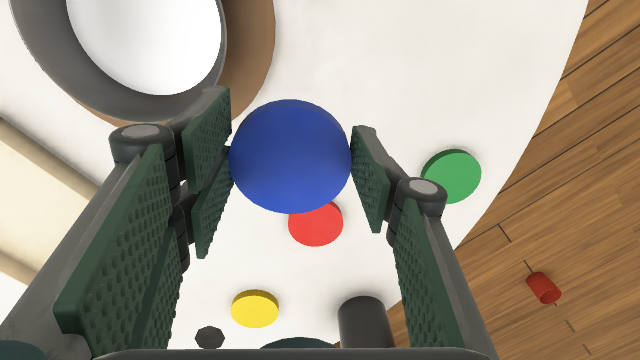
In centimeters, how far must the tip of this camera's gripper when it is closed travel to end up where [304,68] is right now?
19.0

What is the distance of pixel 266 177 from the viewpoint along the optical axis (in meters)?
0.19

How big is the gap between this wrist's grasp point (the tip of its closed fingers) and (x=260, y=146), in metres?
0.02

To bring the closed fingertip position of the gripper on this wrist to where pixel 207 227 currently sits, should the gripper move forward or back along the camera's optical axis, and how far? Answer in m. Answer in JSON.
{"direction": "back", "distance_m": 0.029}

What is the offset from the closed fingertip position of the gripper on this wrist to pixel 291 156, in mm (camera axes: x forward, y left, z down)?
(10, 1, -2)

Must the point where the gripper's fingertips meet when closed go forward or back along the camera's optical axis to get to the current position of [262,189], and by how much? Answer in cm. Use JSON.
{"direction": "forward", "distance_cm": 2.1}

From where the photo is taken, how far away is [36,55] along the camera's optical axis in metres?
0.27

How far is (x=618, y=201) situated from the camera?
54.44 inches

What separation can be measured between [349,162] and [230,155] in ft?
0.22

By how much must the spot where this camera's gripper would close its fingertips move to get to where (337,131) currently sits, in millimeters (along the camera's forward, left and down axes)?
(4, -25, -15)

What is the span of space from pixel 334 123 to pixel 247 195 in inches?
2.68

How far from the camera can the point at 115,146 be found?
0.345 feet

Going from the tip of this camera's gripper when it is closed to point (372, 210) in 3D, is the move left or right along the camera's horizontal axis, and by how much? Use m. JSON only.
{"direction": "right", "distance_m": 0.038}

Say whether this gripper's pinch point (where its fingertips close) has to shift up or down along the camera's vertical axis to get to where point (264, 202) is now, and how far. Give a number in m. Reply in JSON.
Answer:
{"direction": "down", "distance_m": 0.025}

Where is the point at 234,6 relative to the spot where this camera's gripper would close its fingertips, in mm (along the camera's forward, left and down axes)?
(124, 62, -146)

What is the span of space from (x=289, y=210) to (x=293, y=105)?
67 millimetres

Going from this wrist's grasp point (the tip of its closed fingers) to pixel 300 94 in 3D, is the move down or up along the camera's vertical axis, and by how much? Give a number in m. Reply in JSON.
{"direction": "up", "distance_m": 0.079}

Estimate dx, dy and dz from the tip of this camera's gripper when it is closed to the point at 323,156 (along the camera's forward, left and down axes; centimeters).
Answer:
(1.1, -1.7, -0.2)

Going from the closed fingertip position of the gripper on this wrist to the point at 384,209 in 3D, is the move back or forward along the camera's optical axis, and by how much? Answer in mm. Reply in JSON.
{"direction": "back", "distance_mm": 36}

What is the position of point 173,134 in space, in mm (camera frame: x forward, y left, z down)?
(117, 52, -16)
